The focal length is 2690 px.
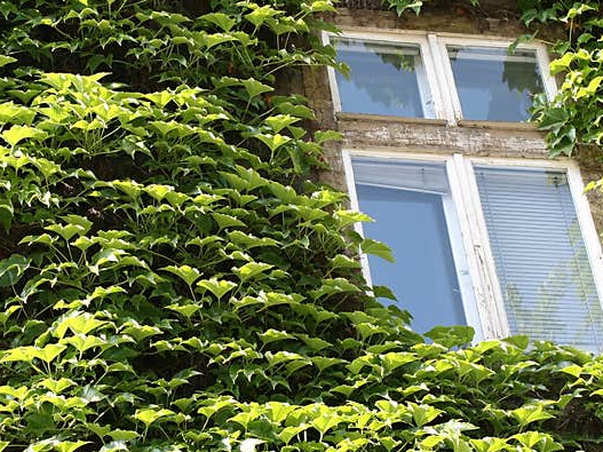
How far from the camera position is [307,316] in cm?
989

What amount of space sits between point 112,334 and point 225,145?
132 cm

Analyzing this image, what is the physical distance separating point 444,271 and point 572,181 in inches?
38.5

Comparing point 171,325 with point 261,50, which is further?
point 261,50

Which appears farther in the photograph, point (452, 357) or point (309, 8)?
point (309, 8)

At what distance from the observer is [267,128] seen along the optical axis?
1062 centimetres

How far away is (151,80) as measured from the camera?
11.0 meters

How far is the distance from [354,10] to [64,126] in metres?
2.50

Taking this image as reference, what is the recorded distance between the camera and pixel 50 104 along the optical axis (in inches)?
393

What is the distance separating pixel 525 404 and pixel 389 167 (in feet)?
5.49

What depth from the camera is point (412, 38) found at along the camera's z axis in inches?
475

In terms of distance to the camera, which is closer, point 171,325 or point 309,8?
point 171,325

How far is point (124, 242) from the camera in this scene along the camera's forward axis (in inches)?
376

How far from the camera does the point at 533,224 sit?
1116 cm

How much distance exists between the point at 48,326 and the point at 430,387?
140 cm

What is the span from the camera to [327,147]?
11169 mm

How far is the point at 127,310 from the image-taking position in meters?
9.47

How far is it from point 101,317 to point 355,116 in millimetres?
2491

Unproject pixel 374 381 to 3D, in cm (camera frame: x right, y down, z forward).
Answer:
(26, 55, 954)

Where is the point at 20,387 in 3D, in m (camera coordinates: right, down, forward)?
(-0.93, 0.53, 8.85)

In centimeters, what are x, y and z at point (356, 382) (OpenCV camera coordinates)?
(19, 55, 945)
